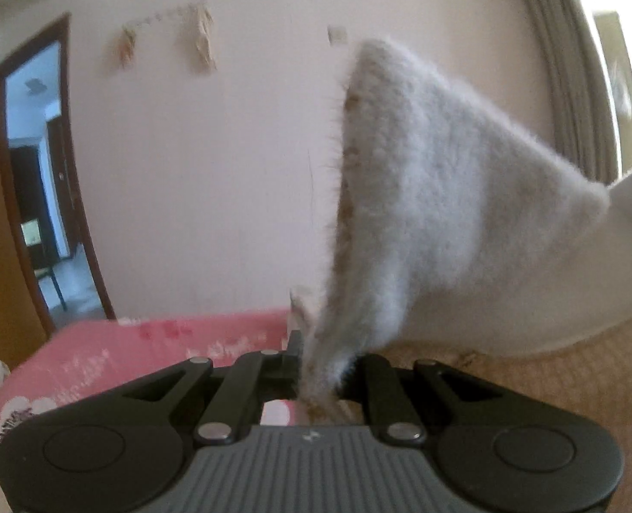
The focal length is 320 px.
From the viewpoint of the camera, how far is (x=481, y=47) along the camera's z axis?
47.08 inches

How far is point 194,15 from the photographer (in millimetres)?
1224

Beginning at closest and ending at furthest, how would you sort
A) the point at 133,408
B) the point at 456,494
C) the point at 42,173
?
1. the point at 456,494
2. the point at 133,408
3. the point at 42,173

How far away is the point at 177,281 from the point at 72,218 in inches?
35.85

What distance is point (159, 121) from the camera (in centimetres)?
141.0

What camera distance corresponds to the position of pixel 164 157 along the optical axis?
57.77 inches

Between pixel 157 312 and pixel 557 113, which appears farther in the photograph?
pixel 157 312

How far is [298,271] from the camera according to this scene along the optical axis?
1.609 m

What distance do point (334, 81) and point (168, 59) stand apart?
88.6 centimetres

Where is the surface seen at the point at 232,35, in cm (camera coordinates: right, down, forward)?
(-40.8, -109.7, 126.8)

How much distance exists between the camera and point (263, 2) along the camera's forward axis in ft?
3.954

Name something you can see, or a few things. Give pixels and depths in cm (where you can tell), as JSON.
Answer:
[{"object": "garment", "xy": [445, 209]}, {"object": "pink flowered bedspread", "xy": [144, 355], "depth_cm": 62.1}, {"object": "open doorway", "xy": [41, 175]}]

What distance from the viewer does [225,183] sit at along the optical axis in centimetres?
149.4

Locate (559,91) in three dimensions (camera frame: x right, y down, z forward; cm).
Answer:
(126.6, -85.7, 112.2)

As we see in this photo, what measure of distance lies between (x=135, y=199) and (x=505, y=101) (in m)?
2.029

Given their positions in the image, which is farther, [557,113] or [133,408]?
[557,113]

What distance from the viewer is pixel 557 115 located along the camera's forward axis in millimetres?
1209

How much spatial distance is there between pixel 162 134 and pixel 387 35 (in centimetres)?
122.6
